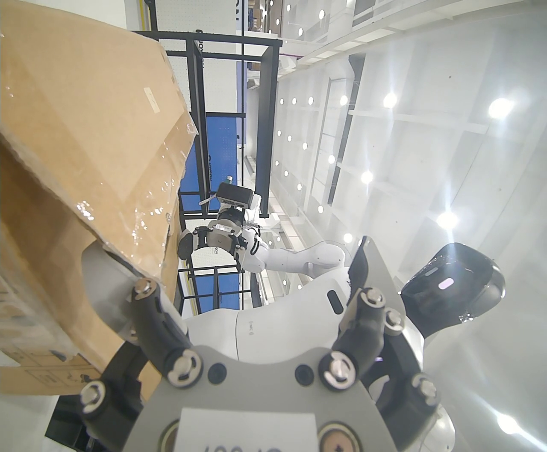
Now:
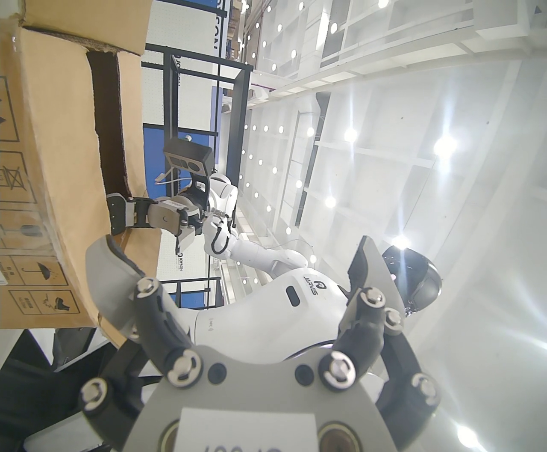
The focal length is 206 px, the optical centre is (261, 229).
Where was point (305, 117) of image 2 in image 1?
[337, 83]
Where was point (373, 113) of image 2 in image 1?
[416, 73]
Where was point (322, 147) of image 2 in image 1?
[356, 116]
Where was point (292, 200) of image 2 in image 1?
[325, 177]
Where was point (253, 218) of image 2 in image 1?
[283, 198]
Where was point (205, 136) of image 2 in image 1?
[233, 118]
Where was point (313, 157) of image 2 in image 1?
[347, 128]
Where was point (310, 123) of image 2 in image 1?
[343, 90]
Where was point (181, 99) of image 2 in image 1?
[205, 82]
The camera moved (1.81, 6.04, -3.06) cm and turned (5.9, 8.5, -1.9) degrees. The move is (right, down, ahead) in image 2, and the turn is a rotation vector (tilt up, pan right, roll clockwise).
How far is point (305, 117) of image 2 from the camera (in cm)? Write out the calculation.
Match in image 1: (337, 83)
Lens distortion: too large to triangulate
Depth ≈ 591.3 cm
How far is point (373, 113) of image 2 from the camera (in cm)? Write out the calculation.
Match in image 1: (416, 73)
Lens distortion: too large to triangulate
Depth ≈ 447.9 cm
